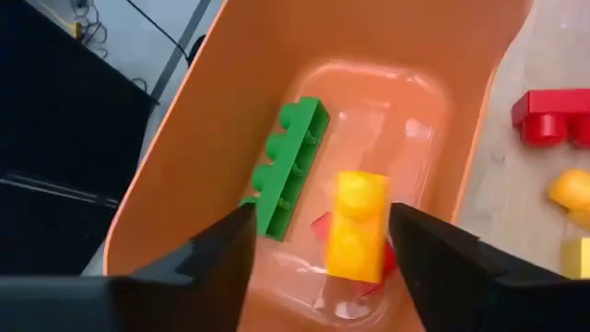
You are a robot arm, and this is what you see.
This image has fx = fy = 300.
Along the approach direction, how far is the yellow one-stud block @ (574,247) past the fingertips? (in cm) Format: JSON
=> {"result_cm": 7.5}
which direction should the robot hand go, and how much, to face the yellow one-stud block @ (574,247) straight on
(in cm) Format: JSON Positive means left and down.
=> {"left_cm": -17.8, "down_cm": 6.4}
